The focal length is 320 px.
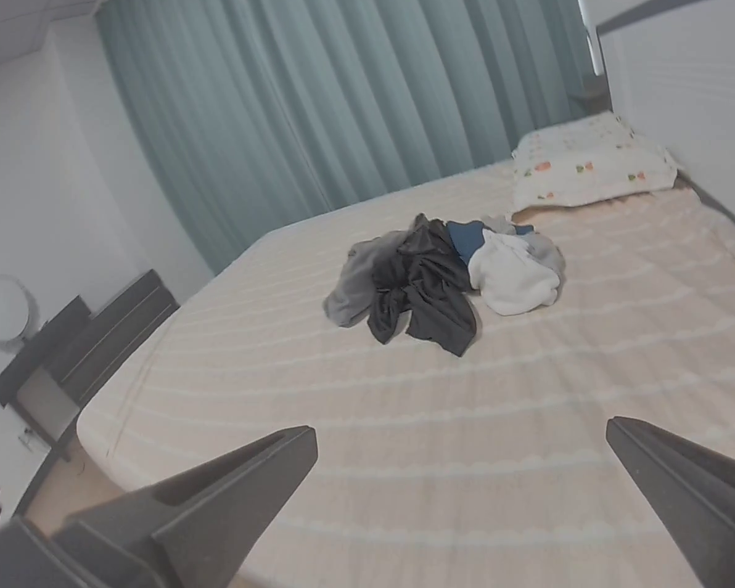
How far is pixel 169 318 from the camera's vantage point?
1.45 meters

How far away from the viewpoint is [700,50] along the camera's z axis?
25.7 centimetres

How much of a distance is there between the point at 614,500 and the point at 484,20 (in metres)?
1.77

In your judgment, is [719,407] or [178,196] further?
[178,196]

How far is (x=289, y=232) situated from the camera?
173.9cm

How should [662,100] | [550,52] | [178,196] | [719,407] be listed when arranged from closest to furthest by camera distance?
[719,407]
[662,100]
[550,52]
[178,196]

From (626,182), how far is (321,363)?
783 millimetres

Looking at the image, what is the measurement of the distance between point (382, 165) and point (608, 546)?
1.88 metres

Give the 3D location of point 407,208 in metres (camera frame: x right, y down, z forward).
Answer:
(0.147, -0.331, 1.205)

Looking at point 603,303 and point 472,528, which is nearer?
point 472,528

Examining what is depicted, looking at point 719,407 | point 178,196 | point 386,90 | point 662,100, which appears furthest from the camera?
point 178,196

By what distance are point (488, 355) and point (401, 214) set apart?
82.0cm

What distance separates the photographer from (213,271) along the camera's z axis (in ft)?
10.16

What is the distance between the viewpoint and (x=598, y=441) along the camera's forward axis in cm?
26.0

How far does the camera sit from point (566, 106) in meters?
1.23

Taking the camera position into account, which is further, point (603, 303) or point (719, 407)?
point (603, 303)

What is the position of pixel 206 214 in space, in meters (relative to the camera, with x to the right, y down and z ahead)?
(-1.412, -0.650, 2.667)

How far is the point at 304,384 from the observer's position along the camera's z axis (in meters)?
0.60

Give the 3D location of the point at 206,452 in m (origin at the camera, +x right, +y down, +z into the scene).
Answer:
(-0.320, 0.298, 0.575)

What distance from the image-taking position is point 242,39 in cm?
161.7

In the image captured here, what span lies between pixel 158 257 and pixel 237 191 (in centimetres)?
102.6

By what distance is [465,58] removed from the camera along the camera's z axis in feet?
4.13

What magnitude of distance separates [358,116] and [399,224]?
0.97 meters
